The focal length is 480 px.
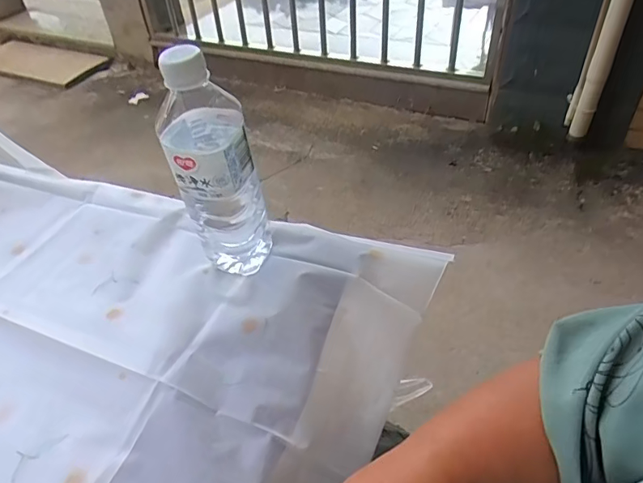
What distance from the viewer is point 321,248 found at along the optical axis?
0.48 meters

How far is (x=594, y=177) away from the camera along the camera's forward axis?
134.4 cm

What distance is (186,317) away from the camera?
442mm

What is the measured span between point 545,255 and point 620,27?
54.5cm

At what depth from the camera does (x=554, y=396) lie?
0.29m

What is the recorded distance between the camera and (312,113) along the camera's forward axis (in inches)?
71.27

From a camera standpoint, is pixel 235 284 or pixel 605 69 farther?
pixel 605 69

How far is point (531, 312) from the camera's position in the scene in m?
1.06

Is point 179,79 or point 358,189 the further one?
point 358,189

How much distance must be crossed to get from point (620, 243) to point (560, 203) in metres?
0.18

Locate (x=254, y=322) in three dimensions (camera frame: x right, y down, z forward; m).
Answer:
(-0.059, 0.072, 0.425)

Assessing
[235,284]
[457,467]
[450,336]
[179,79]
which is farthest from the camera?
[450,336]

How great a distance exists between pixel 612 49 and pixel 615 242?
1.523 feet

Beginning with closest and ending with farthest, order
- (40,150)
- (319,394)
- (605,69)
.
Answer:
(319,394) < (605,69) < (40,150)

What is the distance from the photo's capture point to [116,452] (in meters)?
0.36

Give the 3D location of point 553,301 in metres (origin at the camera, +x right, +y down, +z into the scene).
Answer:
(0.522, 0.134, 1.084)

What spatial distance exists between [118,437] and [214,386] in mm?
77

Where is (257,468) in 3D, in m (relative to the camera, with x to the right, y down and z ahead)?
(-0.046, 0.161, 0.341)

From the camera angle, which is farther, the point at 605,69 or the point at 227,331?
the point at 605,69

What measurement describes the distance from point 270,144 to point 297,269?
125.7 centimetres

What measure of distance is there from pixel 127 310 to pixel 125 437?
12.4 centimetres

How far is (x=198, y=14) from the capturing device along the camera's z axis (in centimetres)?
197.5

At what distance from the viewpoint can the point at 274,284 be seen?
0.46m
